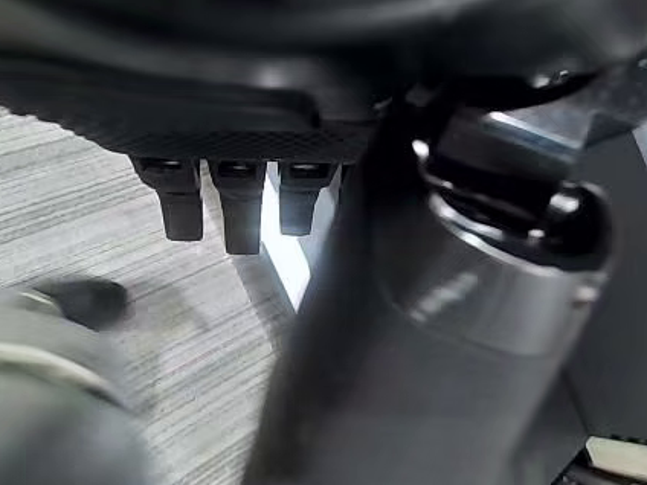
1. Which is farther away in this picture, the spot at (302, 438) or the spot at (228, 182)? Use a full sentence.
Measured from the camera, the farther of the spot at (302, 438) and the spot at (228, 182) is the spot at (228, 182).
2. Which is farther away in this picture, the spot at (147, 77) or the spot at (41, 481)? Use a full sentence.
Measured from the camera, the farther of the spot at (147, 77) and the spot at (41, 481) is the spot at (41, 481).
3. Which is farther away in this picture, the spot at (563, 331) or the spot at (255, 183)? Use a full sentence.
Measured from the camera, the farther of the spot at (563, 331) and the spot at (255, 183) is the spot at (255, 183).
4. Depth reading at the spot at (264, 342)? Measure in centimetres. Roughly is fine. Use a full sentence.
Relative to the camera, the spot at (264, 342) sits at a depth of 64 centimeters.
